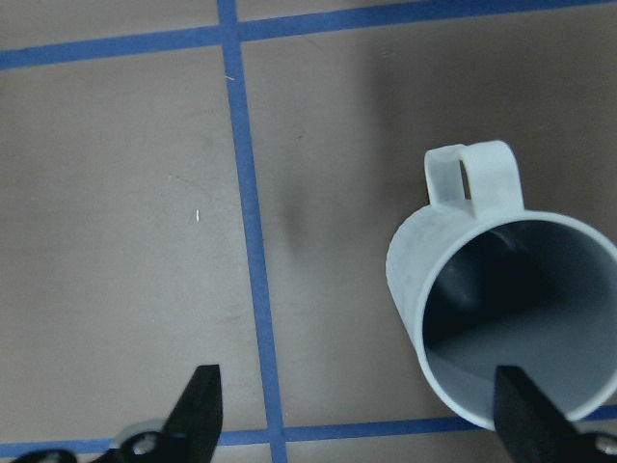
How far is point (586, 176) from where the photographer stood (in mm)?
249

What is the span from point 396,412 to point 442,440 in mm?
35

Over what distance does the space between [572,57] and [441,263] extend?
0.16 metres

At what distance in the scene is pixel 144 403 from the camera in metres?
0.28

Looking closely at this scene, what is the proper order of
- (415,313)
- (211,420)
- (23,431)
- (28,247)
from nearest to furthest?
1. (211,420)
2. (415,313)
3. (28,247)
4. (23,431)

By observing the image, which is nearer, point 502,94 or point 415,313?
point 415,313

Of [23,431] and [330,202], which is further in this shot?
[23,431]

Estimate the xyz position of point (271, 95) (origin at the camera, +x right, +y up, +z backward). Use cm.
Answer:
(-2.2, 7.6, -24.4)

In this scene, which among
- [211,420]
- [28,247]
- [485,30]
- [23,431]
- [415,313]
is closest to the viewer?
[211,420]

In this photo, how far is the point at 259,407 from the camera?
28.0cm

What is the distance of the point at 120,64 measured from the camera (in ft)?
0.80

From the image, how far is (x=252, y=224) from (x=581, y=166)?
0.19 metres

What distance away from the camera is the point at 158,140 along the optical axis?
0.820 ft

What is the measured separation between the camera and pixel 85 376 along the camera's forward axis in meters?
0.28

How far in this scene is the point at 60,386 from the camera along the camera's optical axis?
0.916 ft

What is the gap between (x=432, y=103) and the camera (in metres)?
0.24

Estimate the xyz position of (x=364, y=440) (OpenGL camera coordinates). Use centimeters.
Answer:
(3.4, -13.1, -28.2)

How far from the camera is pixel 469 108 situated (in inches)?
9.59

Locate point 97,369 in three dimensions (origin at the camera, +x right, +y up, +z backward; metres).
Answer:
(-0.132, -0.085, -0.277)

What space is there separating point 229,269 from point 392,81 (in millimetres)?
140

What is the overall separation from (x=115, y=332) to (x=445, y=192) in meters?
0.21

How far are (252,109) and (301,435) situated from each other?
20.1 centimetres

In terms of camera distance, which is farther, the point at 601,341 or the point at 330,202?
the point at 330,202
